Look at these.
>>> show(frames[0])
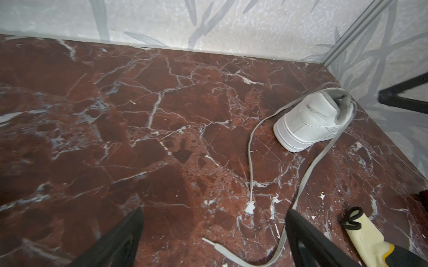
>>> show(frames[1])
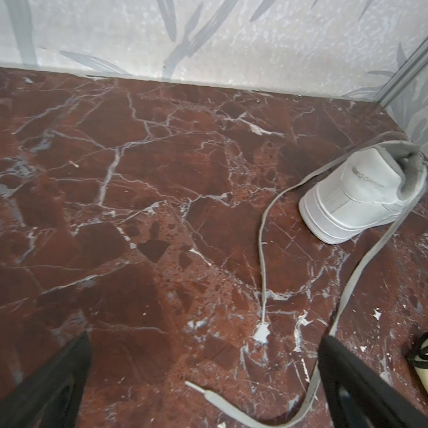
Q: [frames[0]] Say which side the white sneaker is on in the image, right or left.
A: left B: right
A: B: right
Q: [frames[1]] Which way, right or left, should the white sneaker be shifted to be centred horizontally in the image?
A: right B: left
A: B: left
